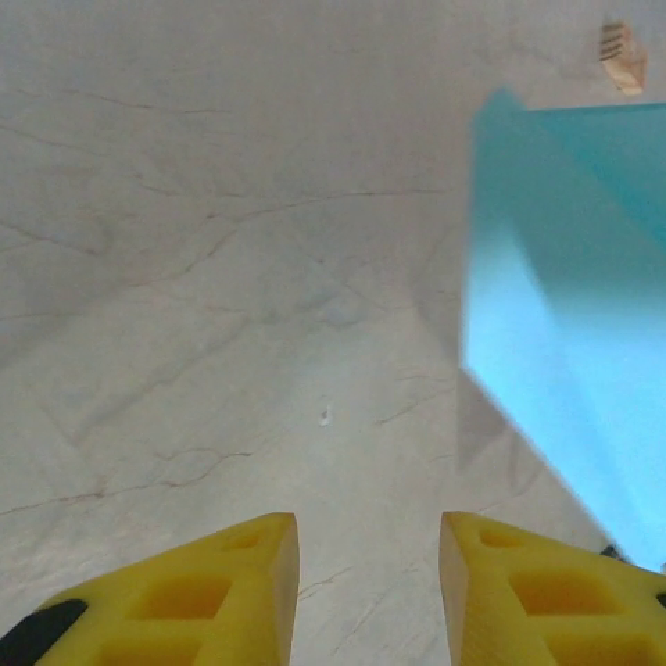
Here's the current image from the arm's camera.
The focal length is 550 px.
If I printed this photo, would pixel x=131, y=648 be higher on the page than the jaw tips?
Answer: No
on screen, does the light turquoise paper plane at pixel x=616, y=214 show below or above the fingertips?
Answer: Above
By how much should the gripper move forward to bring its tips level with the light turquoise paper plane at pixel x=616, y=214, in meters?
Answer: Roughly 0.092 meters
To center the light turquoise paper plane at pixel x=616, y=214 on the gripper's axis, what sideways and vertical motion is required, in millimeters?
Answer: Right by 74 millimeters / up by 34 millimeters
